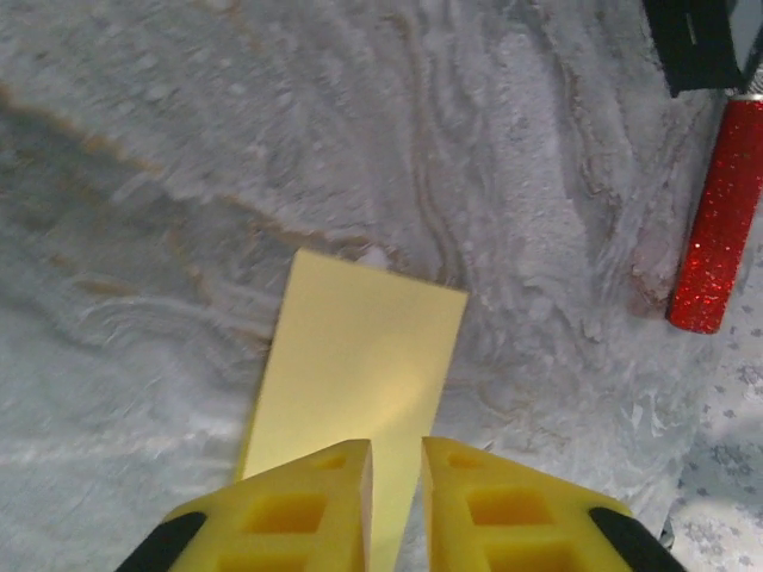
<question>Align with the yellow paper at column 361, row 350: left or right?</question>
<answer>Left</answer>
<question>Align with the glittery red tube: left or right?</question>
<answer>Right</answer>
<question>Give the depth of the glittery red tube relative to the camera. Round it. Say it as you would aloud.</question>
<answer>Thirty-six centimetres</answer>
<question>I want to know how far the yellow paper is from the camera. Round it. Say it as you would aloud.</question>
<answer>Twenty centimetres</answer>
